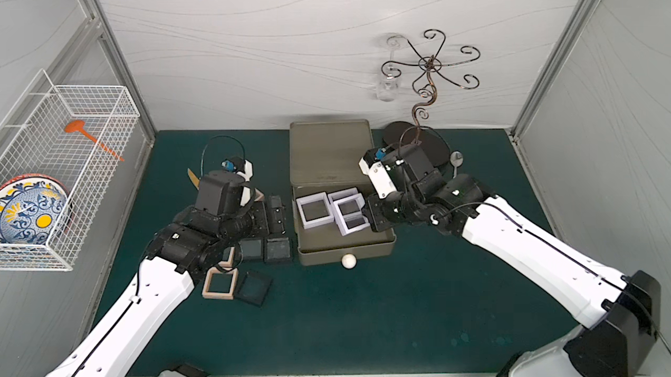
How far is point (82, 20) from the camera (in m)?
0.921
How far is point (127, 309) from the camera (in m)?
0.458
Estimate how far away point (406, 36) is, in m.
0.997
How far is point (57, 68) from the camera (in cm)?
80.6
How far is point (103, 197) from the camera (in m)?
0.693
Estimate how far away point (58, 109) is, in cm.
78.5
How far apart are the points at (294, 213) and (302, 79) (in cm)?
45.5
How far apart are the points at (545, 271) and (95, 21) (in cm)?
105.8
